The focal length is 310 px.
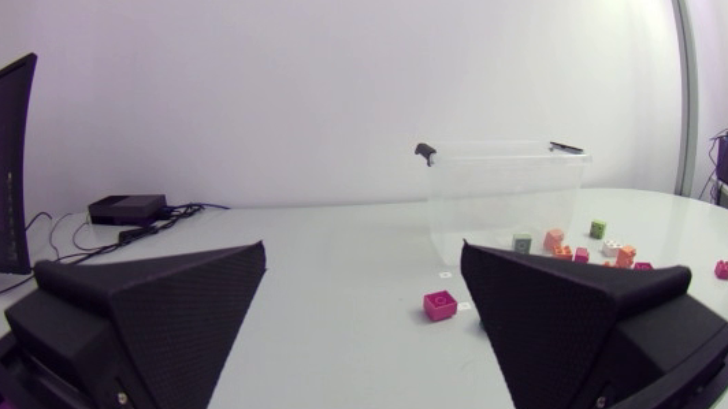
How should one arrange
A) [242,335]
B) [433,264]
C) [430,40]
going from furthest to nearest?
[430,40]
[433,264]
[242,335]

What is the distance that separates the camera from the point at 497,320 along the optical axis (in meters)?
0.08

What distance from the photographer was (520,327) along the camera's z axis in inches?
2.68

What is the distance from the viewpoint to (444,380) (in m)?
0.26

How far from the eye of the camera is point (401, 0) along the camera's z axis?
66.1 cm

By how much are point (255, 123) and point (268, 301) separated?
0.51 m

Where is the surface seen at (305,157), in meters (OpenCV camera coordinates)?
(-0.150, -0.118, 0.781)

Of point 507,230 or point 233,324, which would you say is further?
point 507,230

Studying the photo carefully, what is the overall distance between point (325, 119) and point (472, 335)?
1.997 feet

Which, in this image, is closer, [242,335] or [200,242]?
[242,335]

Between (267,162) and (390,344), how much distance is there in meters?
0.60

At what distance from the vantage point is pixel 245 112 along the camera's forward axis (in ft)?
2.41

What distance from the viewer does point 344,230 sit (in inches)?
25.38

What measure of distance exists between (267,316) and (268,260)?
164 mm

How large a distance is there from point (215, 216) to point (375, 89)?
52.5 cm

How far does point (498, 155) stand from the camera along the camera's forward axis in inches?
22.57

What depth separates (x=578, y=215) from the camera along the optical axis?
24.55 inches

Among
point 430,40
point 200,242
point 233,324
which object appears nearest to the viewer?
point 233,324

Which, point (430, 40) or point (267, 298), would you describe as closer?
point (267, 298)

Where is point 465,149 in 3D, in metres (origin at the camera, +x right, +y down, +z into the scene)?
(0.198, -0.103, 0.573)

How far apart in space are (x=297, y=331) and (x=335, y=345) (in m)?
0.05

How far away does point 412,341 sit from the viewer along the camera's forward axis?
1.062ft

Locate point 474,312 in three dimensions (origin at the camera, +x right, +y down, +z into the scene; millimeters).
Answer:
(138, 139, 360)
